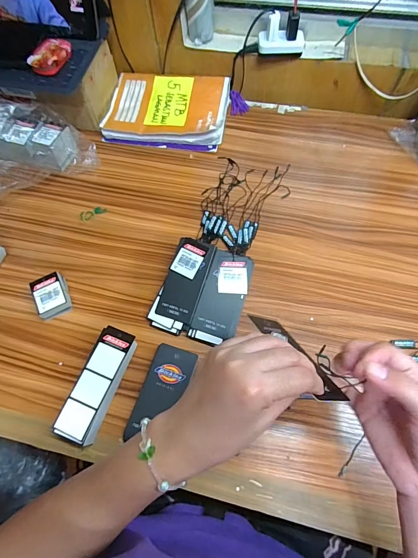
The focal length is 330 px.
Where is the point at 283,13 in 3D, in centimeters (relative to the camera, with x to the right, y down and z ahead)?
(11.9, -42.1, 53.2)

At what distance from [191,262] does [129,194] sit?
178 millimetres

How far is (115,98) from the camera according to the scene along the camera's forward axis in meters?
0.601

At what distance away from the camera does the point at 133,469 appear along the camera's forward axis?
0.247 metres

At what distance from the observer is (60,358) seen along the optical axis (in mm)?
429

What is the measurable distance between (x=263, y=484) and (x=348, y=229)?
348mm

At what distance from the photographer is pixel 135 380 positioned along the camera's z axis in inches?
16.23

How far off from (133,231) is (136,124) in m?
0.207

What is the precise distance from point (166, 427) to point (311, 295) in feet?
0.891

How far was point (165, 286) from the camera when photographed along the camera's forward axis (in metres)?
0.441

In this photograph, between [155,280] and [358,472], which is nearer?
[358,472]

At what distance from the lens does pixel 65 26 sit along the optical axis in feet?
1.703

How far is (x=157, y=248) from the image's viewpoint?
1.602 feet

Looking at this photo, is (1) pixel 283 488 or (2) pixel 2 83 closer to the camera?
(1) pixel 283 488

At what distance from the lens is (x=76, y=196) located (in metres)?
0.533

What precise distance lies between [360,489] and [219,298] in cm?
25.8

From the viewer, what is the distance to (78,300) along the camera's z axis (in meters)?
0.458

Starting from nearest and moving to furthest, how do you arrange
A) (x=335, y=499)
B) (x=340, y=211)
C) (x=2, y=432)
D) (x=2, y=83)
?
(x=335, y=499)
(x=2, y=432)
(x=340, y=211)
(x=2, y=83)

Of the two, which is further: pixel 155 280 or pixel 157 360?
pixel 155 280

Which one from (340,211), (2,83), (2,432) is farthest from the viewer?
(2,83)

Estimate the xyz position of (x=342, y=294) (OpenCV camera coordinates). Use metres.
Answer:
(0.177, 0.021, 0.442)

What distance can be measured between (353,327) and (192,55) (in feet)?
1.714

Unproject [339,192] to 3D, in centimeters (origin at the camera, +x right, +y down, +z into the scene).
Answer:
(20.1, -13.3, 51.6)
